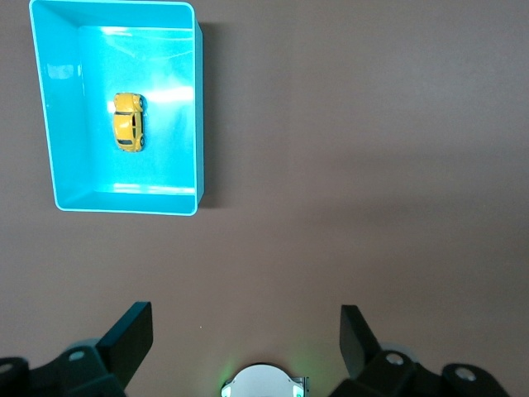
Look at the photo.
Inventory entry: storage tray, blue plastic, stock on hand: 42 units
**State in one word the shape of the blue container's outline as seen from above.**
Rectangular

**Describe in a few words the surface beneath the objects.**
A plain, smooth brownish-grey surface

**What's the fingertip-to-target distance if the target is the bin at [198, 107] in m? Answer in JSON.**
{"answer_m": 0.446}

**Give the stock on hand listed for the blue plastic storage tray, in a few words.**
42 units

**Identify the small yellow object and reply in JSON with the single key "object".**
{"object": "toy car"}

